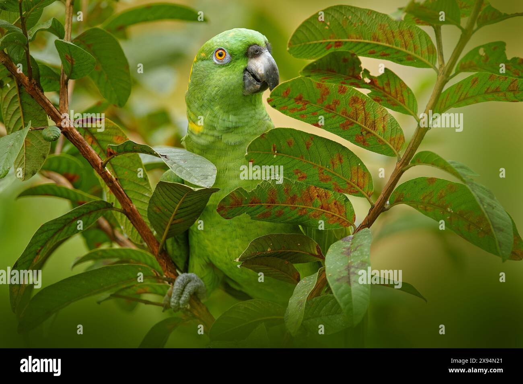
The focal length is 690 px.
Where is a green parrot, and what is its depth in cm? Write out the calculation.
Position in the image: (226, 147)
Endpoints: (224, 281), (232, 30)
Size in the image = sqrt((232 - 224)**2 + (281 - 30)**2) = 251 px
True size ~ 23.1 cm
Depth = focal length * true size / size in the image = 690 * 23.1 / 251 = 63.5 cm
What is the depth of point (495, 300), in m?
0.735
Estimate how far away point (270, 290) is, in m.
0.664
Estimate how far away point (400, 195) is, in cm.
47.1
